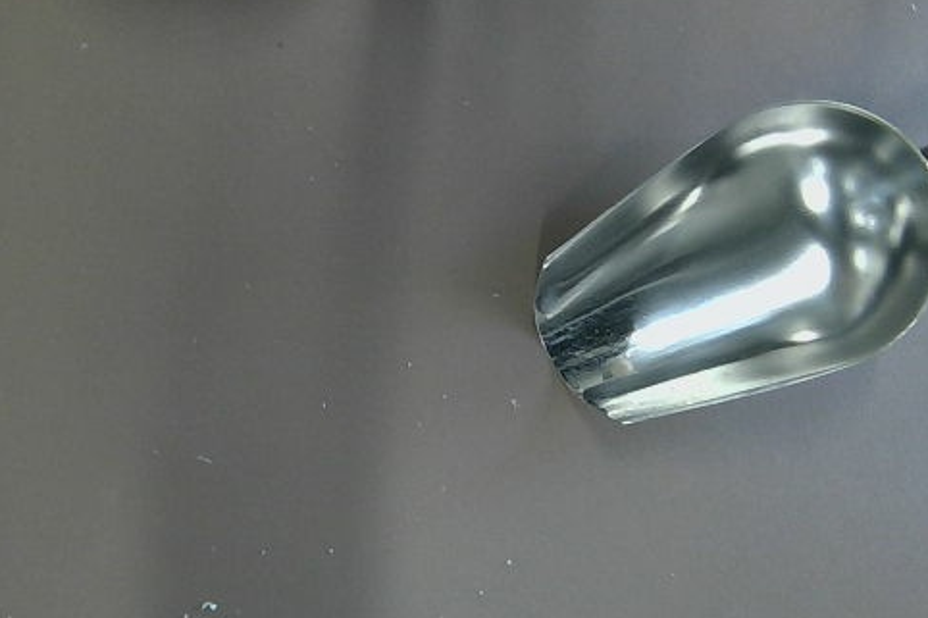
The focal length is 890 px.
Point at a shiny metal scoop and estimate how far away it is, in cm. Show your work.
Location: (778, 253)
Endpoints: (787, 107), (858, 359)
Apparent size = √((858 - 787)² + (359 - 107)²) = 262 px
True size ≈ 9.5 cm
Depth = focal length × true size / apparent size = 890 × 9.5 / 262 = 32.3 cm
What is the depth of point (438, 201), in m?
0.36
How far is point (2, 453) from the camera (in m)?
0.35
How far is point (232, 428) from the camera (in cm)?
35.3
